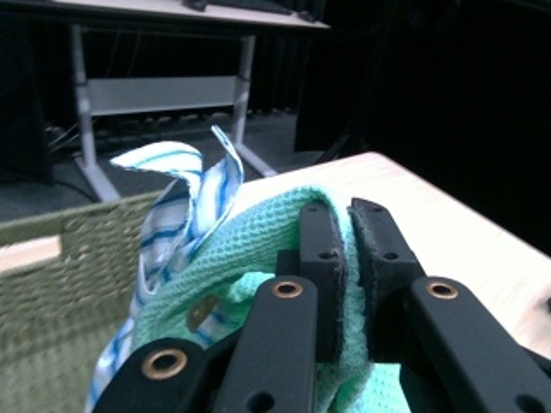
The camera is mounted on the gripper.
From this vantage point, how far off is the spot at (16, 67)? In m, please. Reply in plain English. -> Along the camera's viewing axis, the spot at (16, 67) is 1.15 meters out.
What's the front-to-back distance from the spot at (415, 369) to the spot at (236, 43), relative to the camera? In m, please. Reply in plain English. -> Taking the spot at (415, 369) as the reference, the spot at (236, 43) is farther away by 1.93 meters.
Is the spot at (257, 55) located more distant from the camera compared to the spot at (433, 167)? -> yes
